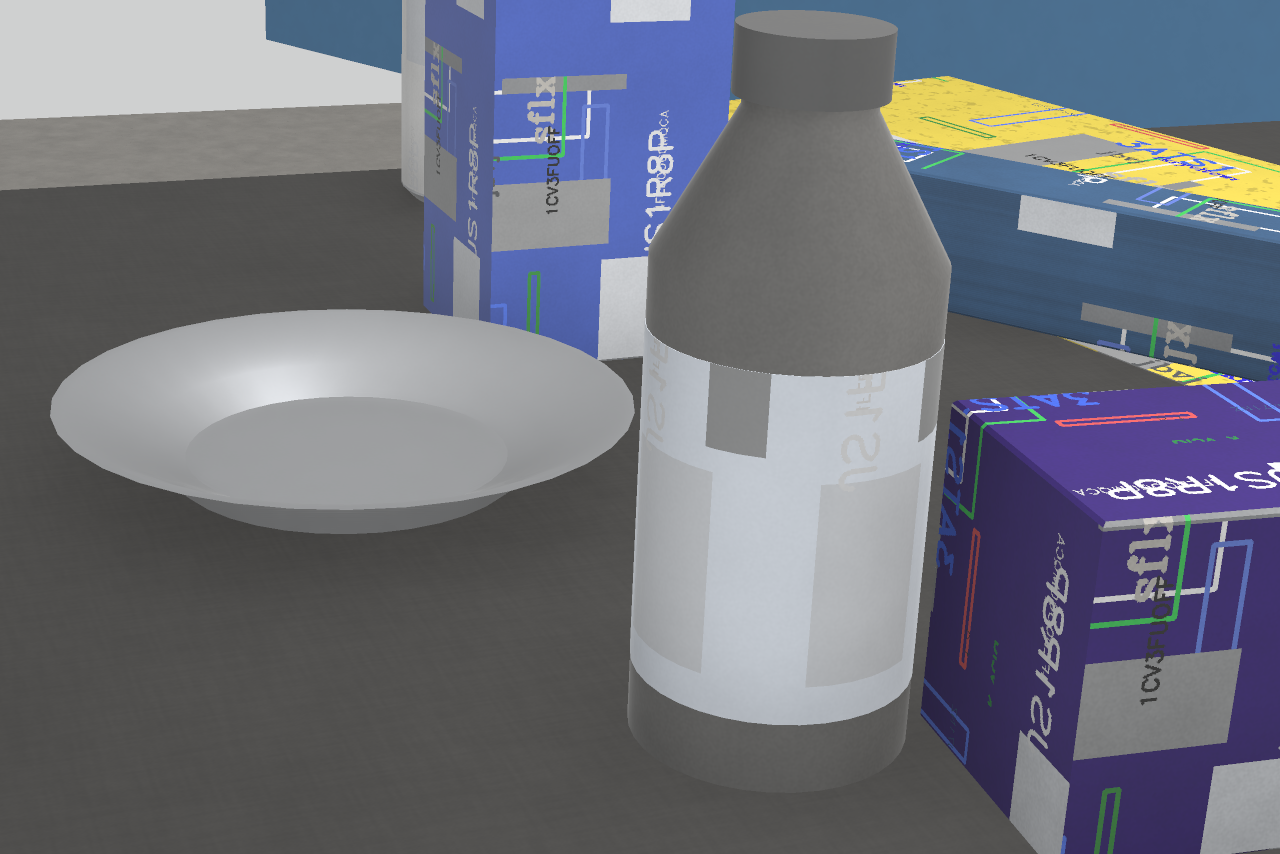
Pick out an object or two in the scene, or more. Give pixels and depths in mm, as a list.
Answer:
- plate (342,416): 585 mm

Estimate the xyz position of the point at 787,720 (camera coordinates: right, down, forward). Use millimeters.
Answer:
(28, 57, 408)

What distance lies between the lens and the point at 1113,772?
38.3 centimetres

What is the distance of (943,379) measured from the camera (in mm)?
649

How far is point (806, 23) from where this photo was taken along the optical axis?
1.279 ft

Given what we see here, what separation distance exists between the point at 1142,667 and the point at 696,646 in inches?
3.33

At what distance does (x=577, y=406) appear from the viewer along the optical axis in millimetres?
572

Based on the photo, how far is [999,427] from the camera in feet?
1.330

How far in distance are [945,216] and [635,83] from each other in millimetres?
134

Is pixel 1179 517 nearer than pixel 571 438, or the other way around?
pixel 1179 517

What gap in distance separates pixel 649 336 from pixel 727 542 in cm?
4.2

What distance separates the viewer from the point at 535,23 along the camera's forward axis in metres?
0.604

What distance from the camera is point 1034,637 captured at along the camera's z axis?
391 mm

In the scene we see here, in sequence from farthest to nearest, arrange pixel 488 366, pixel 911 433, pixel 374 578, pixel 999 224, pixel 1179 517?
pixel 999 224, pixel 488 366, pixel 374 578, pixel 911 433, pixel 1179 517

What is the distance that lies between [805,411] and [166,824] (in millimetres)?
141

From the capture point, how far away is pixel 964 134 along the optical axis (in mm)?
969

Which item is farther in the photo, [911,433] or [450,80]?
[450,80]

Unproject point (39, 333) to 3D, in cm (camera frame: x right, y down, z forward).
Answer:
(-18.5, -2.9, 65.3)
